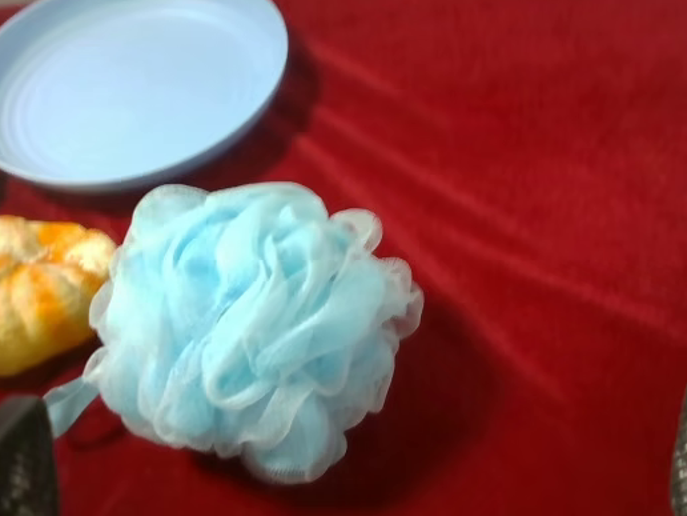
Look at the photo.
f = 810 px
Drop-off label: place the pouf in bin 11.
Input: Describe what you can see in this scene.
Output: A ruffled mesh bath pouf sits on a cloth-covered surface. Behind it is part of a round, pale plate, and to its left is something that looks like a small yellow and orange pumpkin. Dark parts of the gripper show at the left and right edges.
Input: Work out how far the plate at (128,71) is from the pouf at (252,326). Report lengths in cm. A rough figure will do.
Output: approx 32 cm
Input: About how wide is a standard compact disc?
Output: About 12 cm
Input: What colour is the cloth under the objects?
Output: Deep red
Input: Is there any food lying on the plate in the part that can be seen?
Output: No, the visible part of the plate is empty.
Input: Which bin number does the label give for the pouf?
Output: Bin 11
